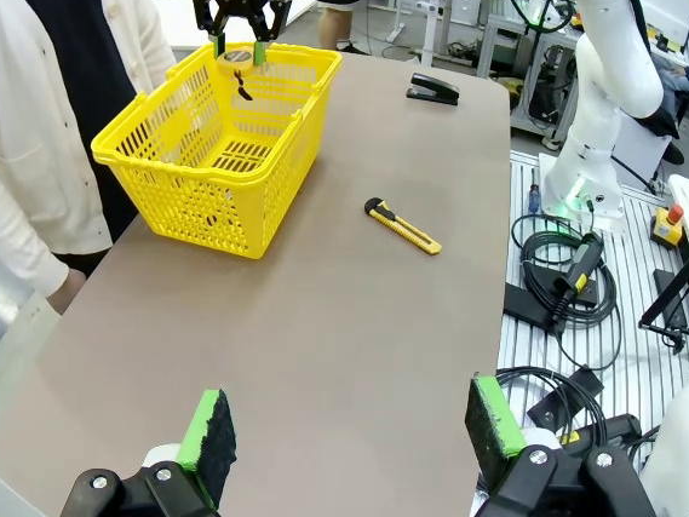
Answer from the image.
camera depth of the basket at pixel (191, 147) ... 0.71 metres
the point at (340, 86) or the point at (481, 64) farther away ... the point at (481, 64)
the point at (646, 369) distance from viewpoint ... 0.68 metres
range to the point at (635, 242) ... 0.88 metres
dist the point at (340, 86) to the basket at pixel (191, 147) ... 0.41 metres
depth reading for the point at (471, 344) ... 0.55 metres
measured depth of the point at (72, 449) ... 0.43 metres
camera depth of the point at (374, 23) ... 3.63 metres
